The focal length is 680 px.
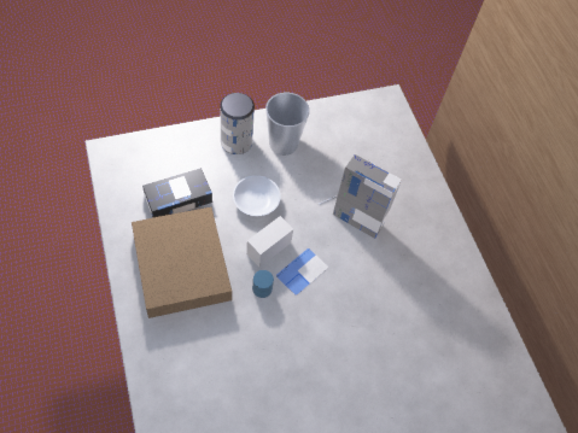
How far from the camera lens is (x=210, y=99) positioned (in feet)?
7.334

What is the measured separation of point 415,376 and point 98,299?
1006 millimetres

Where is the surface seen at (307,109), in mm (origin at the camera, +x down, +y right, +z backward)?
(-209, 35, -1314)

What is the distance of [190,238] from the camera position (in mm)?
1224

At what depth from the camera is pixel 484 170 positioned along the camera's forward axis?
1509 millimetres

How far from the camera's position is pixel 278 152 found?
1.378 metres

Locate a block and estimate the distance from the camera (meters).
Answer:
(269, 241), 1.221 meters

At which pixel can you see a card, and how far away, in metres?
(302, 271), 1.254 metres

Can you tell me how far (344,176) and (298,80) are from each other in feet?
3.858

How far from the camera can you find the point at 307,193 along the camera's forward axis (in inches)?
52.82

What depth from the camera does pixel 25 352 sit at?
1.764m

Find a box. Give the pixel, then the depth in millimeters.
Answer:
(181,262), 1199 millimeters

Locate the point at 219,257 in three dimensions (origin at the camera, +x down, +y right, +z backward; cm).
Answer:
(7.3, -12.5, -121.0)

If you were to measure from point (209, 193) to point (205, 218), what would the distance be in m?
0.060

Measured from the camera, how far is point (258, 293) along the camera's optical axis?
120.8cm

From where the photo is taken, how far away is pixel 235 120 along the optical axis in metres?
1.273

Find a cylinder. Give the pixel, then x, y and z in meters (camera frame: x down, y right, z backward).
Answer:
[262, 284], at (0.118, -0.047, -1.190)

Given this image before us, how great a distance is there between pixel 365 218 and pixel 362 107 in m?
0.309
